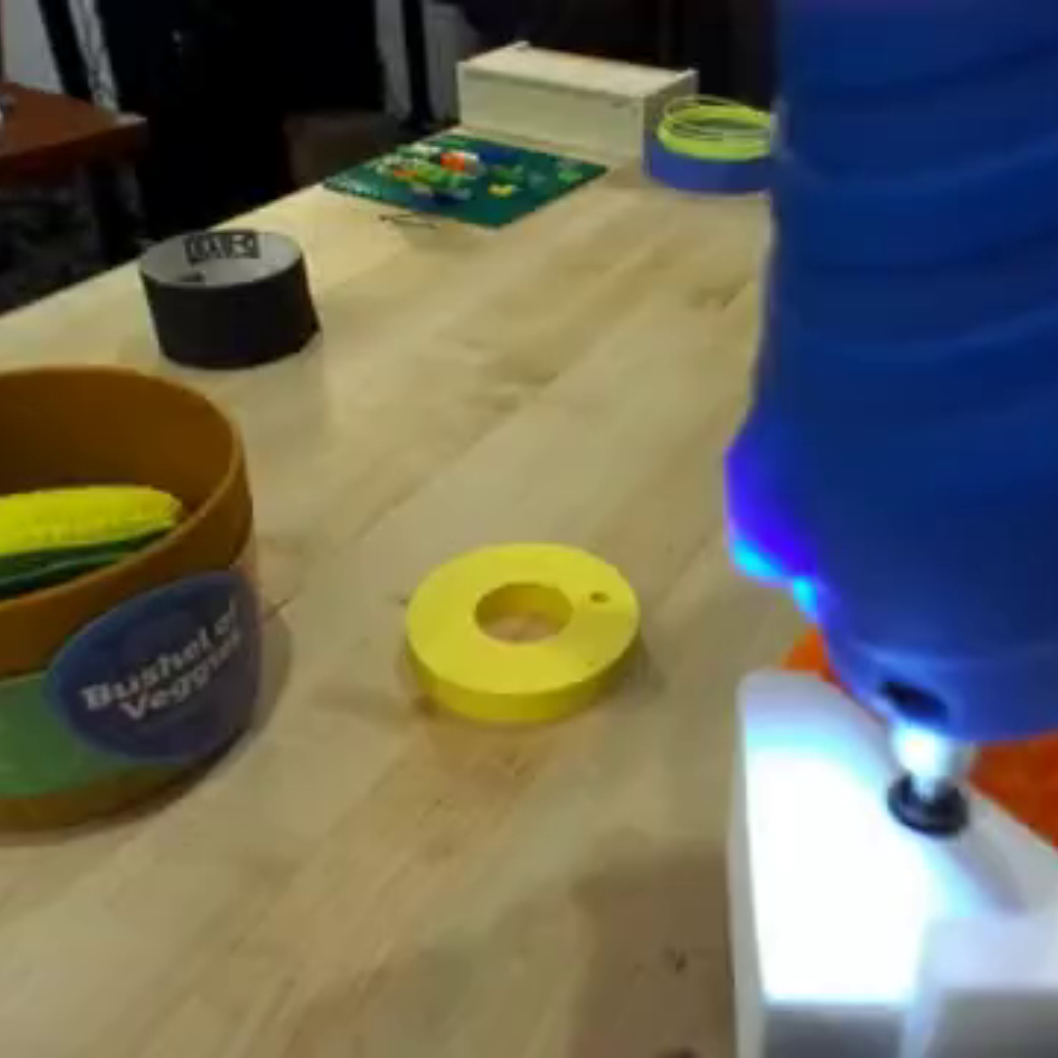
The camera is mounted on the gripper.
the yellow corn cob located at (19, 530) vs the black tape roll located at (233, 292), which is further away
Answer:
The black tape roll
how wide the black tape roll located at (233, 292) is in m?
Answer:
0.085 m
